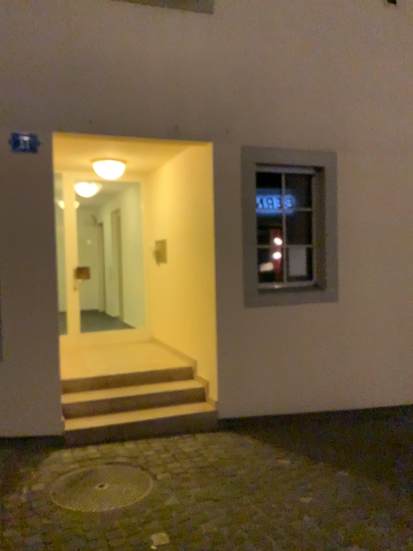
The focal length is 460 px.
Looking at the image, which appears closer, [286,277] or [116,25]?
[116,25]

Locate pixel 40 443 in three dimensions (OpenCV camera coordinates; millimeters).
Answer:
(-1357, 1432, 3828)

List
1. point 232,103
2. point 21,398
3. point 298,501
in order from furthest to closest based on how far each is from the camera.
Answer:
1. point 232,103
2. point 21,398
3. point 298,501

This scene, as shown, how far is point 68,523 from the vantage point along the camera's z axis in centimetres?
263

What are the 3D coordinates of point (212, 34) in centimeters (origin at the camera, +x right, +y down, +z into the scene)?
(7, -217, 430)

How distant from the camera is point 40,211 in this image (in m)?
3.79

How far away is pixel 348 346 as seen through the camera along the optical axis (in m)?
4.94

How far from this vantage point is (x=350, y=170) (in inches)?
192

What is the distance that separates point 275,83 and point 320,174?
3.35 ft

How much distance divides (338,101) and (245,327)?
8.21 ft

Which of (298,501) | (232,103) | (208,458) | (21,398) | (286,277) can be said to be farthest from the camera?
(286,277)

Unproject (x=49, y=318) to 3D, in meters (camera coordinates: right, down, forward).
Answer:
(-1.29, 0.41, 3.85)

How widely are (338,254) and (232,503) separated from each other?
2.83 m

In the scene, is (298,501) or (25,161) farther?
(25,161)

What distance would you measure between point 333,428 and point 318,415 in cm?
35

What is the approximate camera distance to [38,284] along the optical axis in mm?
3814

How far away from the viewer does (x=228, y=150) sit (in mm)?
4371

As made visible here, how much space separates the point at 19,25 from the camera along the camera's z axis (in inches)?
147

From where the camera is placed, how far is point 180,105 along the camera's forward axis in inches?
165

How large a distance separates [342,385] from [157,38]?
384 centimetres

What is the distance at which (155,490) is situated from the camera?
3037mm

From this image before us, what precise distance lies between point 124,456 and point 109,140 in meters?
2.62
